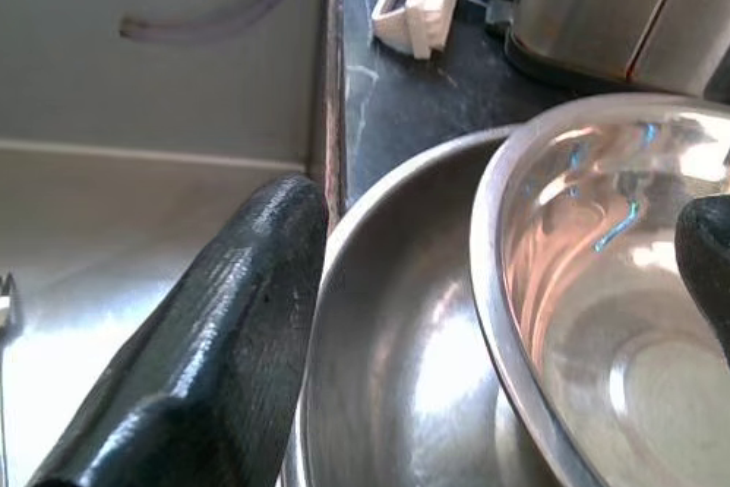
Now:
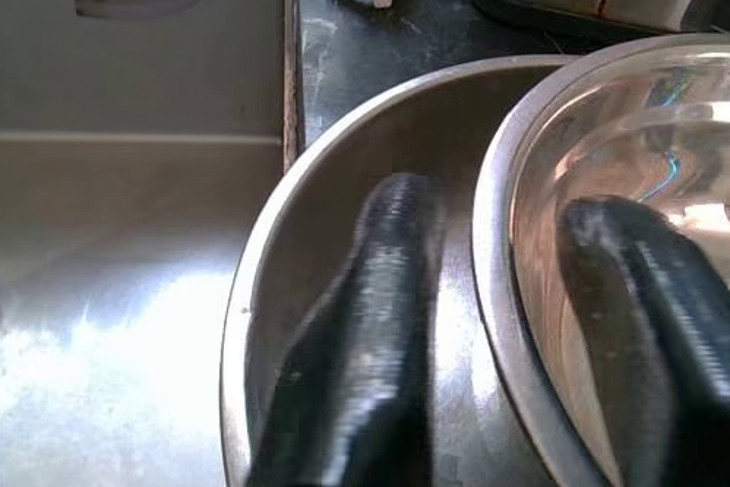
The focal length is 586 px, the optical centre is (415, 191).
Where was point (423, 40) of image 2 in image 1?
[459, 92]
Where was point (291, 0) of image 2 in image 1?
[335, 46]
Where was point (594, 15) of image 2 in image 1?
[623, 79]
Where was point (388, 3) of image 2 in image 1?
[427, 56]
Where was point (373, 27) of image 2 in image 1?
[412, 77]
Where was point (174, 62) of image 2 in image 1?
[209, 86]
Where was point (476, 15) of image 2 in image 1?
[509, 71]
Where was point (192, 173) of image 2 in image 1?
[216, 194]
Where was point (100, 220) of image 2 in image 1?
[125, 234]
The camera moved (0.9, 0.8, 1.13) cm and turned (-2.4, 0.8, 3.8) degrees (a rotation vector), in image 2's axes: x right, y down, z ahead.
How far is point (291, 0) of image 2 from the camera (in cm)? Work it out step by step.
Same point in image 1: (335, 46)
Lens distortion: small
Without the rotation = (335, 46) rotated by (2.4, -0.8, -3.8) degrees = (315, 25)
Shift in y = 25 − 0 = 25 px
Pixels from centre = 25 − 191 = -166 px
Depth = (focal length × move down − pixels from centre × move ahead) / shift = (586 × 0.8 − (-166) × 1.13) / 25 = (468.8 − (-187.58)) / 25 = 656.38 / 25 = 26.3 cm
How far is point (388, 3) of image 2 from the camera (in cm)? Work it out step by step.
Same point in image 1: (427, 56)
Lens distortion: small
Without the rotation = (427, 56) rotated by (2.4, -0.8, -3.8) degrees = (409, 30)
Shift in y = 30 − 3 = 27 px
Pixels from centre = 30 − 191 = -161 px
Depth = (focal length × move down − pixels from centre × move ahead) / shift = (586 × 0.8 − (-161) × 1.13) / 27 = (468.8 − (-181.93)) / 27 = 650.73 / 27 = 24.1 cm
